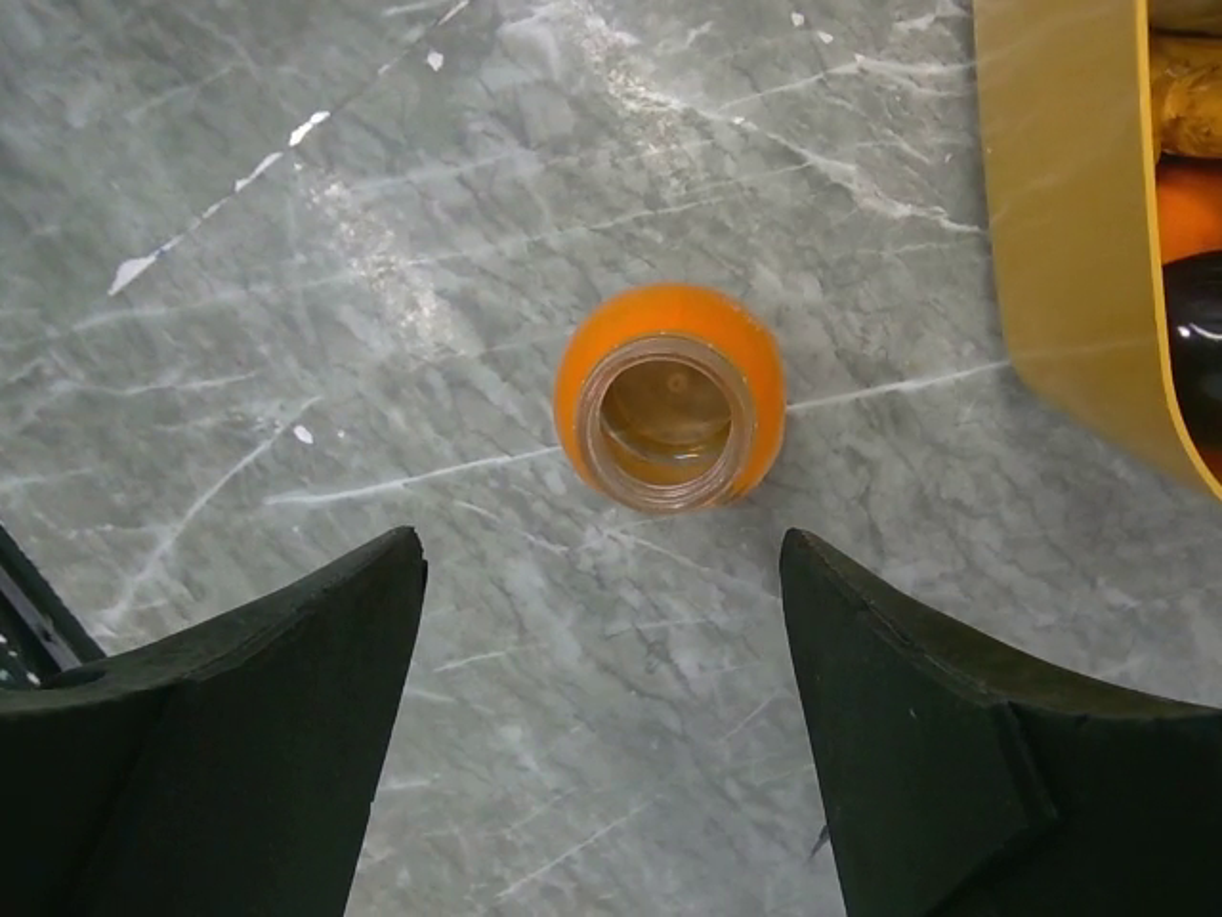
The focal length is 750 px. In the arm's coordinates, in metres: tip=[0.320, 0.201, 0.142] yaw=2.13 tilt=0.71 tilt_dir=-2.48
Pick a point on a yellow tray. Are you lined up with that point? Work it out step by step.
Yellow tray: pixel (1062, 62)
Going straight down, the gripper lands at: (644, 446)
Gap right in the picture ≈ 0.098 m
Gap up in the picture ≈ 0.102 m
Picture right, in the arm's axes = (cos(yaw), sin(yaw)) = (cos(2.13), sin(2.13)) = (-0.531, 0.848)
Picture up, in the arm's axes = (-sin(yaw), cos(yaw)) = (-0.848, -0.531)
Move = gap right × picture right + gap up × picture up = 0.098 × (-0.531, 0.848) + 0.102 × (-0.848, -0.531) = (-0.139, 0.029) m
New position = tip + move = (0.320, 0.201) + (-0.139, 0.029) = (0.181, 0.230) m
Length of the move = √((-0.139)² + 0.029²) = 0.142 m
Lined up (within 0.02 m)? 0.142 ≥ 0.02, so no
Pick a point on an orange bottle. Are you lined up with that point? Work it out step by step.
Orange bottle: pixel (669, 402)
Going straight down, the gripper lands at: (644, 446)
Gap right in the picture ≈ 0.012 m
Gap up in the picture ≈ 0.027 m
Picture right, in the arm's axes = (cos(yaw), sin(yaw)) = (cos(2.13), sin(2.13)) = (-0.531, 0.848)
Picture up, in the arm's axes = (-sin(yaw), cos(yaw)) = (-0.848, -0.531)
Move = gap right × picture right + gap up × picture up = 0.012 × (-0.531, 0.848) + 0.027 × (-0.848, -0.531) = (-0.029, -0.004) m
New position = tip + move = (0.320, 0.201) + (-0.029, -0.004) = (0.291, 0.197) m
Length of the move = √((-0.029)² + (-0.004)²) = 0.029 m
Lined up (within 0.02 m)? 0.029 ≥ 0.02, so no
